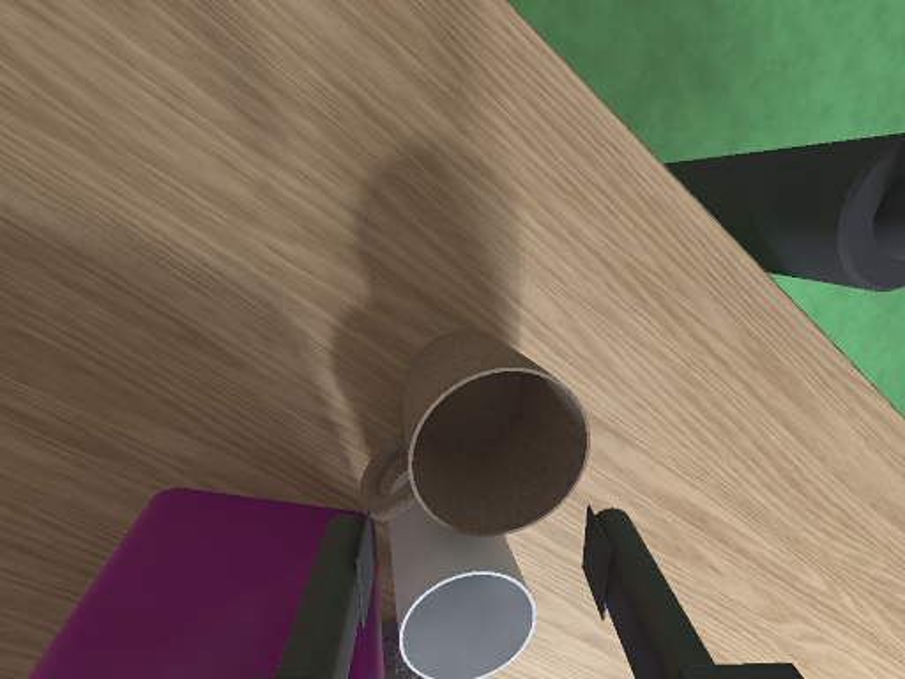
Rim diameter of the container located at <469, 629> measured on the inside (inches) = 2.2
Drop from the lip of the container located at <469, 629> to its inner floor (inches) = 3.3
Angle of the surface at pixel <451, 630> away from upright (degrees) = 0
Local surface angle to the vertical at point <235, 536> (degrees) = 0
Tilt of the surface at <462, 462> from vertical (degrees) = 5
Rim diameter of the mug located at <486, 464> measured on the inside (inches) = 2.9
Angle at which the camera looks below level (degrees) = 70
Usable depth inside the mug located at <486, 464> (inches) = 2.8
